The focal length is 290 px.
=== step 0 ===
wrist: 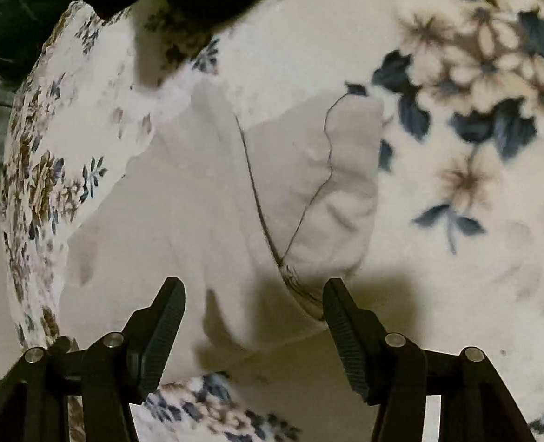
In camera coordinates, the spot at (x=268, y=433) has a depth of 0.201 m.
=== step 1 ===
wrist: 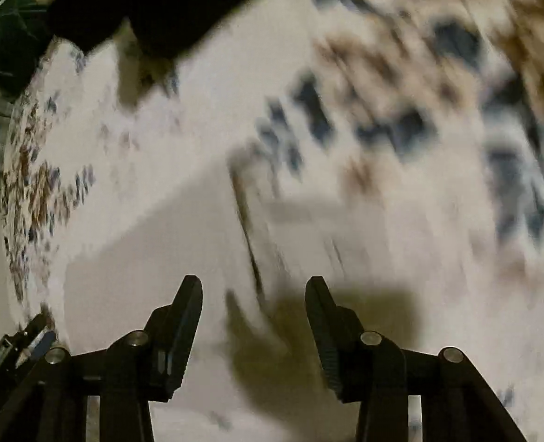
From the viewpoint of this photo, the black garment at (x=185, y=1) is 0.220 m away.
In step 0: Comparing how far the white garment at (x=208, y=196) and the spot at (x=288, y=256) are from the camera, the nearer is the spot at (x=288, y=256).
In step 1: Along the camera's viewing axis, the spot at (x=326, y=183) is 0.198 m out.
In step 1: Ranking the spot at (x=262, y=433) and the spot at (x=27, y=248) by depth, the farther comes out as the spot at (x=27, y=248).
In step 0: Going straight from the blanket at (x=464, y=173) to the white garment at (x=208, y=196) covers 0.191 m.
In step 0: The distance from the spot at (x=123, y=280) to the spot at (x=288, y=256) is 0.192 m.
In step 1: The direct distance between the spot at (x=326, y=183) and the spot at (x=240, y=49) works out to 0.159 m.
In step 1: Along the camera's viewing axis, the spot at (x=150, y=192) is 0.292 m out.
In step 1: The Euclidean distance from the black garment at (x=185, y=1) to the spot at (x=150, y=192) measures 0.213 m.
